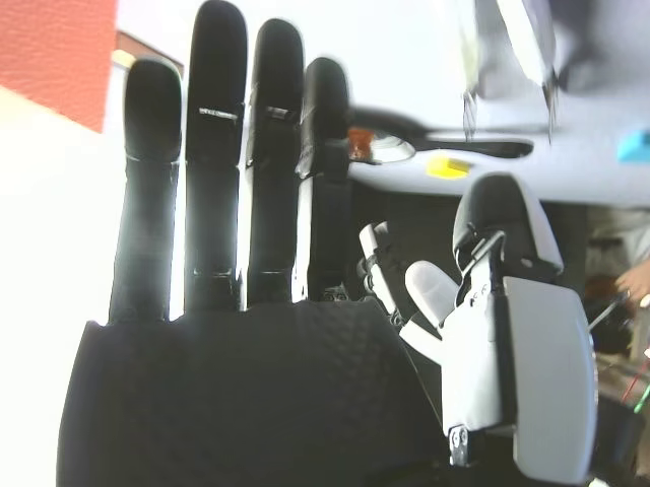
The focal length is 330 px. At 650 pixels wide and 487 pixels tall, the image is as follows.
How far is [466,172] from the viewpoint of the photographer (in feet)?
1.764

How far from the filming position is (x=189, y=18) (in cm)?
23.6

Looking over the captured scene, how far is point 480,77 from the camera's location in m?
0.252

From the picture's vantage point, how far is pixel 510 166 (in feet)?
1.546
